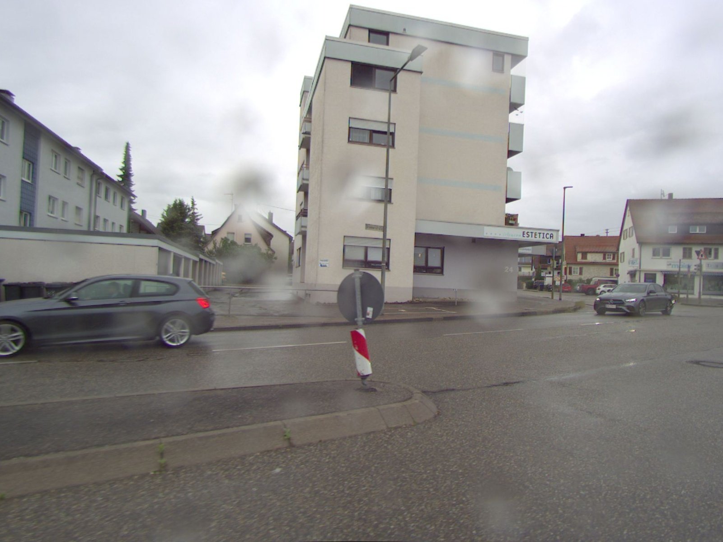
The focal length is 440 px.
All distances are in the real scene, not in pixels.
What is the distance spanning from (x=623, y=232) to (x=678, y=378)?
64.8 metres

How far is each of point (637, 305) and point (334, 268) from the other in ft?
45.2

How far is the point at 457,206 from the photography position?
2566 centimetres

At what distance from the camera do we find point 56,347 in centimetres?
783

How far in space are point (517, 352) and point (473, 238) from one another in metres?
17.8

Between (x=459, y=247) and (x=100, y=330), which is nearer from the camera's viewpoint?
(x=100, y=330)

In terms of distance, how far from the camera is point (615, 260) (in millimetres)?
66594

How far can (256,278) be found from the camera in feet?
193

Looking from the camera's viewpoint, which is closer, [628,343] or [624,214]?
[628,343]

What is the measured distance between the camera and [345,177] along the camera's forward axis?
22.4m

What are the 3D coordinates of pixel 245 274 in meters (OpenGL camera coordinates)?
(-15.40, -0.45, -58.67)

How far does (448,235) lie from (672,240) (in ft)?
149

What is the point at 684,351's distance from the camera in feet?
30.4

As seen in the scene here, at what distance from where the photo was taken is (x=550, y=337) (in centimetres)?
1069

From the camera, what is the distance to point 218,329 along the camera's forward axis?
366 inches

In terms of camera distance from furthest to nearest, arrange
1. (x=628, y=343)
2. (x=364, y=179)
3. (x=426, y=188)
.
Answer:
1. (x=426, y=188)
2. (x=364, y=179)
3. (x=628, y=343)

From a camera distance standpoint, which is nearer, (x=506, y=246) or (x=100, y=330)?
(x=100, y=330)

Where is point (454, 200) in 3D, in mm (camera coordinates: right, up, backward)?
(5348, 3889, -25637)

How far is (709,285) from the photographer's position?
2186 inches

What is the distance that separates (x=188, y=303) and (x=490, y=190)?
21.1 m

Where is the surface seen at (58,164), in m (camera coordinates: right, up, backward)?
(-18.74, 6.35, -27.38)

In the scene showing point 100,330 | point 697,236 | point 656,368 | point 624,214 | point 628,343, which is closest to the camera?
point 656,368

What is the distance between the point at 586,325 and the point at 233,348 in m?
10.4
